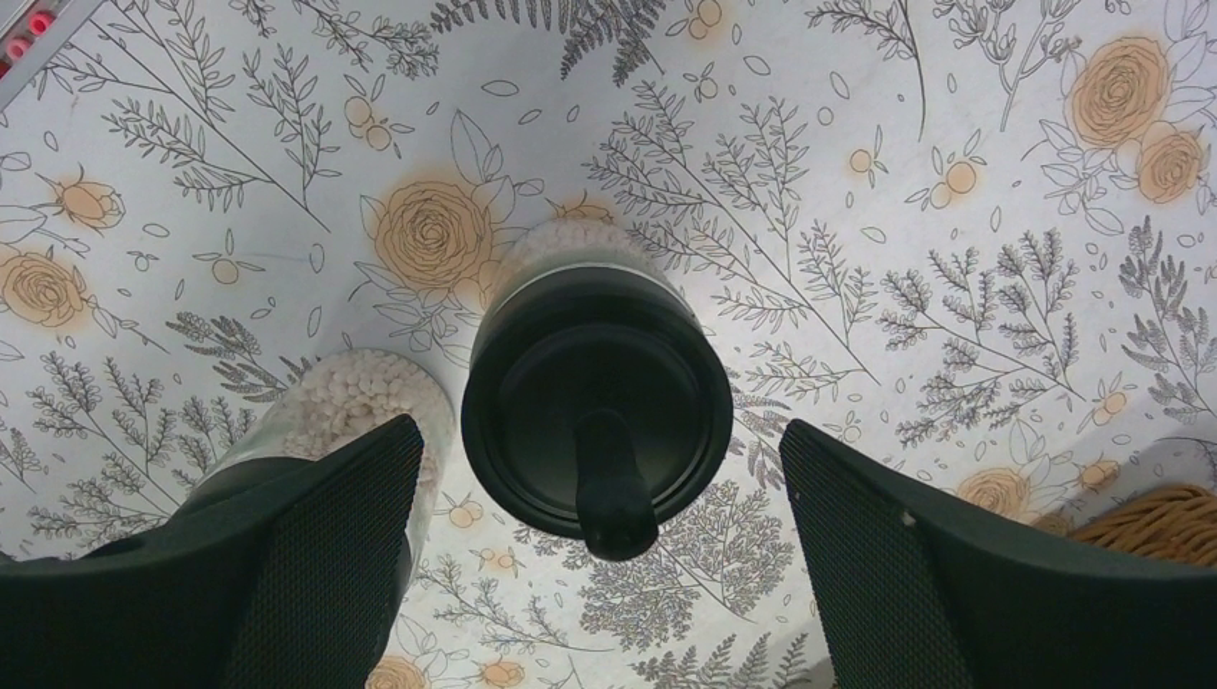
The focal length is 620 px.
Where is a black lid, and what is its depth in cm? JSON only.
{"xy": [597, 394], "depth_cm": 13.3}
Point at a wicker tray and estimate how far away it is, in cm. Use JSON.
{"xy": [1164, 527], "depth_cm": 28.1}
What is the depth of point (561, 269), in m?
0.15
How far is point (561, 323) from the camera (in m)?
0.13
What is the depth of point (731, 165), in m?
0.23
